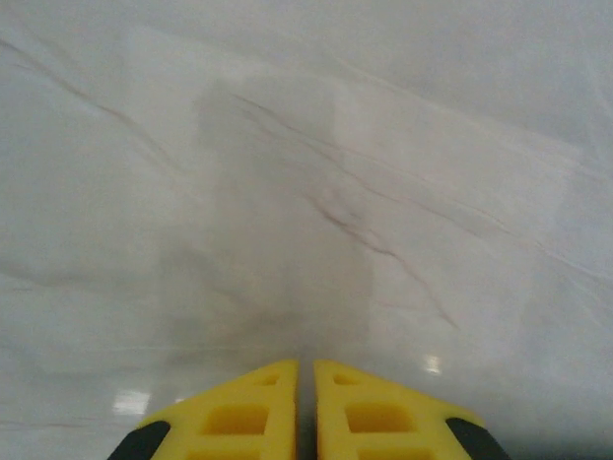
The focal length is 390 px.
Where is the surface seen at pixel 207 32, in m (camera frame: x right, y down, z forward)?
(-0.020, -0.039, 0.077)

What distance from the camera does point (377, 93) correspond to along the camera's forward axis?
3.27 inches

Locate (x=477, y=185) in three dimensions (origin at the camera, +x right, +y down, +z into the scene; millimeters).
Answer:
(40, -10, 90)

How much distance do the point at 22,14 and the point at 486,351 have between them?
0.422 feet

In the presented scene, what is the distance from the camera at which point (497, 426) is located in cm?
10.8

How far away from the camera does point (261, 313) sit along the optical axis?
93 millimetres

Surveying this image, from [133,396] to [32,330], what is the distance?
0.028m

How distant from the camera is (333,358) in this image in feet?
0.321

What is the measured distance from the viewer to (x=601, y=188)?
9.4cm

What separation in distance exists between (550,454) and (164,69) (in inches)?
5.72

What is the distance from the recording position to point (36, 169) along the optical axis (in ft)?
0.262

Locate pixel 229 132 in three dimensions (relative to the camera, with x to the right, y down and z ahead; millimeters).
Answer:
(-16, -21, 82)

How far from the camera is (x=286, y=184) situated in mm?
86

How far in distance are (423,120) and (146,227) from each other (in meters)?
0.065

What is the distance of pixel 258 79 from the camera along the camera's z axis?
0.080 metres

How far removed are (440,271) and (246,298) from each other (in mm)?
47

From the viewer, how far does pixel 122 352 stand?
0.092 metres
